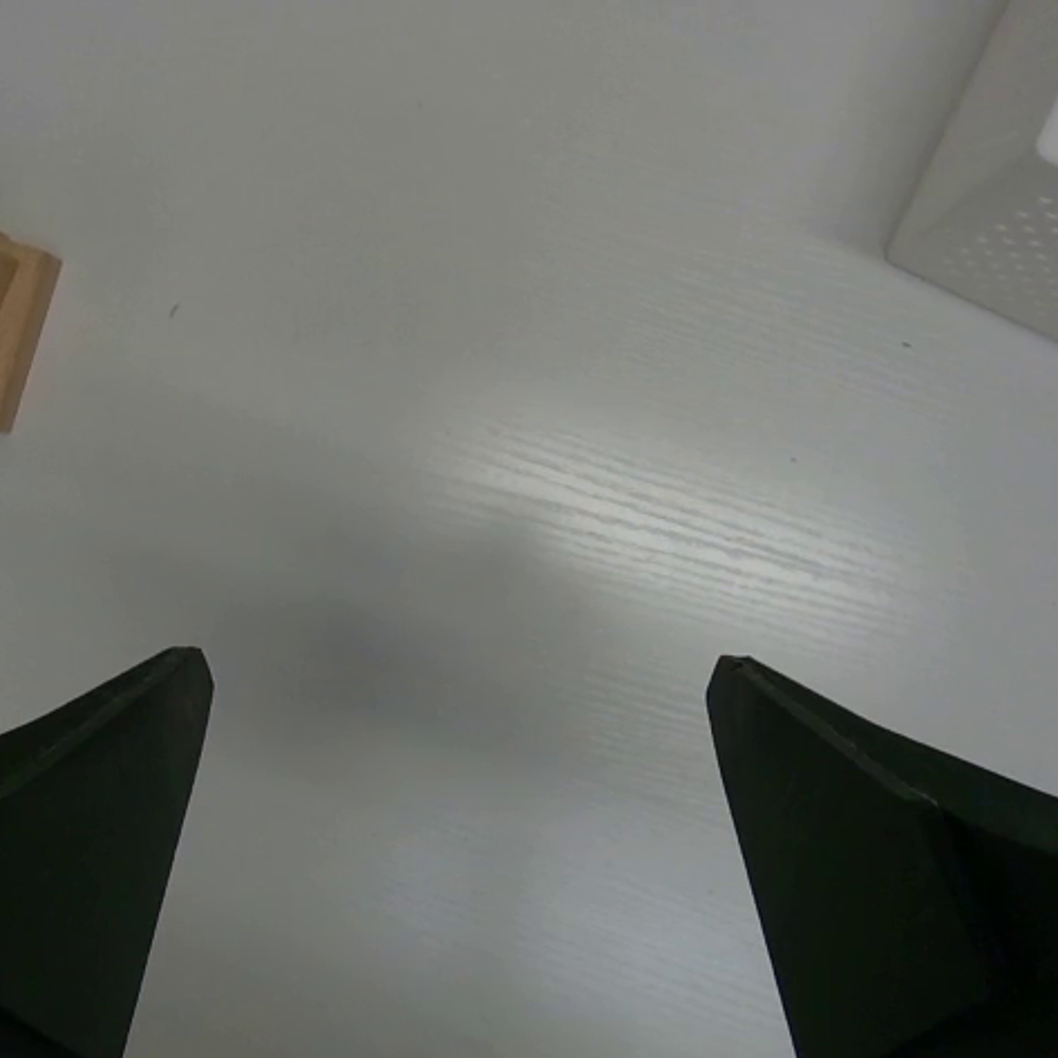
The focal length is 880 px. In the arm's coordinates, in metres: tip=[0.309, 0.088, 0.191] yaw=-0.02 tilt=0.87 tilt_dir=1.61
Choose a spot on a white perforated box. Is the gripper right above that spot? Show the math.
White perforated box: at (1036, 218)
Spot straight below the gripper: (490, 610)
Gap right in the image ≈ 0.174 m
Gap up in the image ≈ 0.125 m
Image right, in the arm's axes = (cos(yaw), sin(yaw)) = (cos(-0.02), sin(-0.02)) = (1.000, -0.020)
Image up, in the arm's axes = (-sin(yaw), cos(yaw)) = (0.020, 1.000)
Move = gap right × image right + gap up × image up = 0.174 × (1.000, -0.020) + 0.125 × (0.020, 1.000) = (0.176, 0.122) m
New position = tip + move = (0.309, 0.088) + (0.176, 0.122) = (0.485, 0.210) m
Length of the move = √(0.176² + 0.122²) = 0.214 m
Lined up (within 0.02 m)? 0.214 ≥ 0.02, so no
